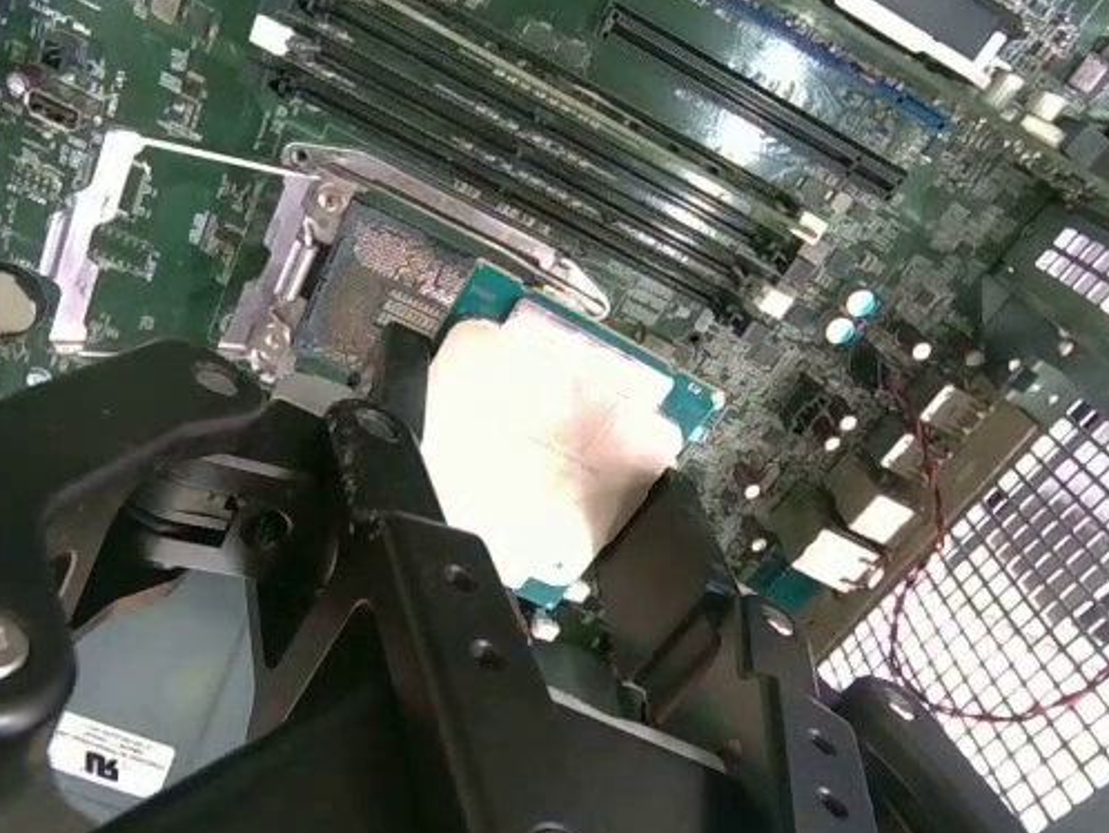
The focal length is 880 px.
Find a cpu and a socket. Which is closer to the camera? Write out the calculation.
Cpu: pixel (542, 435), depth ≈ 14.3 cm
Socket: pixel (384, 292), depth ≈ 26.1 cm
Depths: 14.3 < 26.1
Closer to the camera: cpu
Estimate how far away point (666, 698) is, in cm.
12.2
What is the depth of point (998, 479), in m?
0.246
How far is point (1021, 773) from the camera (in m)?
0.202
